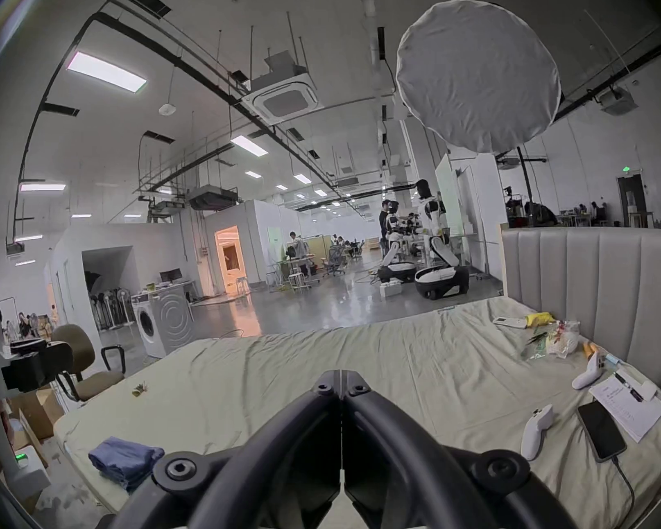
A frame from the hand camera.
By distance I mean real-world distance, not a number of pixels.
Between pixel (x=358, y=73) and pixel (x=416, y=170), the distance is 3.0 m.
Along the camera's viewing axis, pixel (x=416, y=170) is 5.6 m out.
The camera depth at pixel (x=358, y=73) is 4.5 m.
Straight-line distance, pixel (x=223, y=160) to pixel (x=331, y=76): 4.6 m.
Straight-line distance, pixel (x=200, y=433) to pixel (x=206, y=166): 8.3 m.
Looking at pixel (x=331, y=76) and pixel (x=223, y=160), the one further back is pixel (x=223, y=160).
The estimated depth of pixel (x=402, y=334) from the camera is 0.9 m.
